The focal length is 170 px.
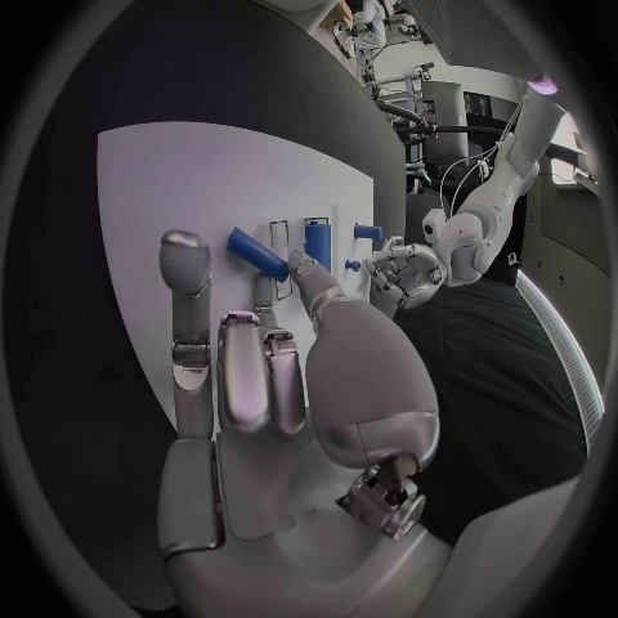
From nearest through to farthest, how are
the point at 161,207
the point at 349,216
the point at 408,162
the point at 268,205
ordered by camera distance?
the point at 161,207 < the point at 268,205 < the point at 349,216 < the point at 408,162

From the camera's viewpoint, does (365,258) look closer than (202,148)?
No

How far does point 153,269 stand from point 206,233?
1.59 inches

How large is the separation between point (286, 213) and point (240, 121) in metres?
0.078

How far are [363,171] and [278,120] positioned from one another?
20.1 centimetres

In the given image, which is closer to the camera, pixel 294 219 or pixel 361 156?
pixel 294 219

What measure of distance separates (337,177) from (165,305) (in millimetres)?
224

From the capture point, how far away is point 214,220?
0.106 metres

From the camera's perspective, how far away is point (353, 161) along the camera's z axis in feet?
0.769

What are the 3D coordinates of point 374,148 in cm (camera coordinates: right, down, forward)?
(14.7, -27.1, 29.1)

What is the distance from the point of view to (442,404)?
68.4cm

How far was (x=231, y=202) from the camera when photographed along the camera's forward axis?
0.369ft

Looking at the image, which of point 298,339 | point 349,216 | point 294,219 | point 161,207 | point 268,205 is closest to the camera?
point 161,207

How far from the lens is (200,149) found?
0.085 meters

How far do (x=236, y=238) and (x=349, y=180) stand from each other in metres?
0.200

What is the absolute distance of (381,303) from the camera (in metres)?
0.478

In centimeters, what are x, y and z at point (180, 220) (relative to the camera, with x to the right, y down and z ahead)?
(-7.9, -4.5, 8.9)

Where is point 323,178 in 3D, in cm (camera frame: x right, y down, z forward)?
(2.3, -12.4, 18.4)

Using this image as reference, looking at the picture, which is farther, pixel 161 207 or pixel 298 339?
pixel 298 339

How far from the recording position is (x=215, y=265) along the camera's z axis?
11.4 cm

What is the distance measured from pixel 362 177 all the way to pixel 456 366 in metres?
1.149

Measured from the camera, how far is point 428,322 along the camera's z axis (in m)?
1.190

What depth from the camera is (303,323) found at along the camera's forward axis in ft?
0.672
